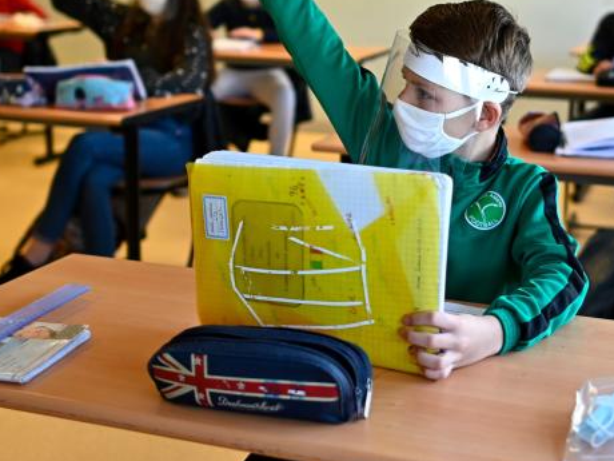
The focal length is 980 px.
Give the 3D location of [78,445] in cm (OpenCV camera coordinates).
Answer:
(-56, 53, 253)

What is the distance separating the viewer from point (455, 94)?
4.53ft

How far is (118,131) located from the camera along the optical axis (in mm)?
3109

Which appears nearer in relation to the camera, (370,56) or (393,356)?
(393,356)

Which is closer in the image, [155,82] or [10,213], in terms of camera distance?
[155,82]

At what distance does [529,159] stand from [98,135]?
1470mm

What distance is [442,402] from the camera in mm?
1156

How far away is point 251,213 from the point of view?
118 centimetres

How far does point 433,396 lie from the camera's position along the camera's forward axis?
117 cm

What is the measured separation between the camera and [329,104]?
1.68 meters

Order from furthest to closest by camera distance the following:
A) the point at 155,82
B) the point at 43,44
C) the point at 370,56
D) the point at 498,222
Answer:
the point at 43,44, the point at 370,56, the point at 155,82, the point at 498,222

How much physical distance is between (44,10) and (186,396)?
6.47m

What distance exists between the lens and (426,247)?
113 cm

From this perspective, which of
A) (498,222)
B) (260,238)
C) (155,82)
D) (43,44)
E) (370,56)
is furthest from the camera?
(43,44)

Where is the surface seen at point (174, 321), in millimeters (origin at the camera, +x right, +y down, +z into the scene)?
(-186, 127, 1424)

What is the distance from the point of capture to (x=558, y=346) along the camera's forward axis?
131cm

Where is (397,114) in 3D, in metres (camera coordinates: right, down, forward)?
(0.13, -0.17, 1.43)

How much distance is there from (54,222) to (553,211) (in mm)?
2105

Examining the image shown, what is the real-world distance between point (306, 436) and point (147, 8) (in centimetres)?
278

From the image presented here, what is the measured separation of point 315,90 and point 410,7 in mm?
4655

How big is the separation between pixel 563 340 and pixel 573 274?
10 centimetres

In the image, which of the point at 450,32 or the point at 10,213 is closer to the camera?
the point at 450,32

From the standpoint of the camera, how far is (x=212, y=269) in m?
1.25
